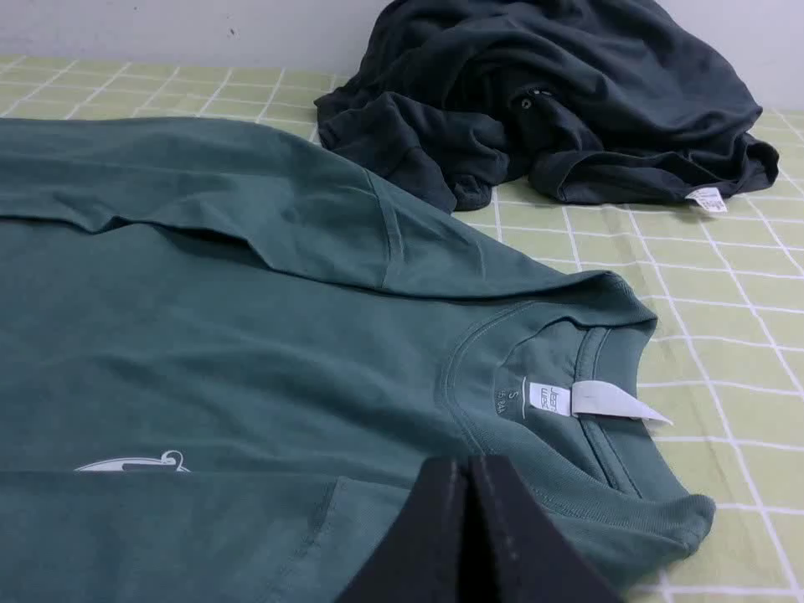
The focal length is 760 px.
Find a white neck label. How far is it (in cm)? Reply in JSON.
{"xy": [562, 399], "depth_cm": 36.1}
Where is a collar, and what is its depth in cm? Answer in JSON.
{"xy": [604, 353], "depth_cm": 39.6}
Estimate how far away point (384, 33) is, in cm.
58.7
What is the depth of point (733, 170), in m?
0.57
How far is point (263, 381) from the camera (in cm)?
35.6
